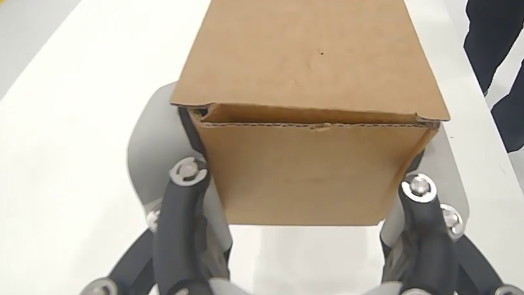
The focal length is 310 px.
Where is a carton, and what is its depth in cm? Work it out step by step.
Pixel: (306, 89)
Edge pixels: (172, 96), (447, 110)
Span in pixels = √((447 − 172)² + (110 − 96)²) = 275 px
True span ≈ 8.0 cm
Depth = focal length × true span / span in pixels = 310 × 8.0 / 275 = 9.0 cm
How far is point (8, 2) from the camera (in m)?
1.669
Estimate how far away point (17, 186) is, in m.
0.298
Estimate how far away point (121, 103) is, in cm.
36.5
